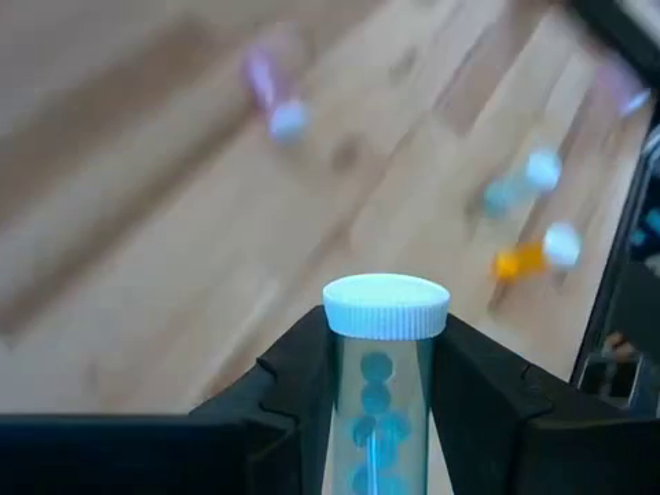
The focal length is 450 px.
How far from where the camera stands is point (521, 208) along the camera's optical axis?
1.275 feet

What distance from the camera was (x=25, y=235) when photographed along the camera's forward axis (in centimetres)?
23.9

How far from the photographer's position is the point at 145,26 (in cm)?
30.3

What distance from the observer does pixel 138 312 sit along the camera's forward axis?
24.8 centimetres

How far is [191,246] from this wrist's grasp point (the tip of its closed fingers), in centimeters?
18.9

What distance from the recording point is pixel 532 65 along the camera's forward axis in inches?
18.30

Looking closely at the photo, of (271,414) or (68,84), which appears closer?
(271,414)

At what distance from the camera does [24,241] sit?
0.24m

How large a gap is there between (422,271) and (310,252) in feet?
0.29

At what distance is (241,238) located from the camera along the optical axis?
0.930 feet

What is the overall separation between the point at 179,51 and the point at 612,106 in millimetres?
472

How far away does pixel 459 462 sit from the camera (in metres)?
0.08

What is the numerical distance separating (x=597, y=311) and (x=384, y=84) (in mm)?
272

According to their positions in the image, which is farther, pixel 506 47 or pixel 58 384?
pixel 506 47

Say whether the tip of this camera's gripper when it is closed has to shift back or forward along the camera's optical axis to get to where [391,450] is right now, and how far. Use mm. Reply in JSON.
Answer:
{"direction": "back", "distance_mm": 19}

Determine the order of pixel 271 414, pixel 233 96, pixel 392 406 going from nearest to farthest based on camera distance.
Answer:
pixel 271 414
pixel 392 406
pixel 233 96

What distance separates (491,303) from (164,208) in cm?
24.7

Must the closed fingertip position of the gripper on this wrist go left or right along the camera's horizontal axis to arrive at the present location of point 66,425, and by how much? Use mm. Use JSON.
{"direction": "left", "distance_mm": 35}

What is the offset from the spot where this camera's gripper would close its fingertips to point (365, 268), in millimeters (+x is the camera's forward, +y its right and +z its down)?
(201, 11, -5)

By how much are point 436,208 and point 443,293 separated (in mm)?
267

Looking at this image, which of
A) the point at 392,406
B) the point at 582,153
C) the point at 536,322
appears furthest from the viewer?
the point at 582,153

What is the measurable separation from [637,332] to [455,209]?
1644mm

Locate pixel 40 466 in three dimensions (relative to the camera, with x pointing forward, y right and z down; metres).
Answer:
(0.035, -0.023, 0.017)

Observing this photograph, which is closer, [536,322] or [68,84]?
[68,84]

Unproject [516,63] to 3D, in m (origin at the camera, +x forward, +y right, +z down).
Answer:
(0.452, 0.193, -0.190)

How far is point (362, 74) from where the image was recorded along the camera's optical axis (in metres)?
0.36

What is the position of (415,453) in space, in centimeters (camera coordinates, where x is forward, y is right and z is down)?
(9.2, 1.8, 4.3)
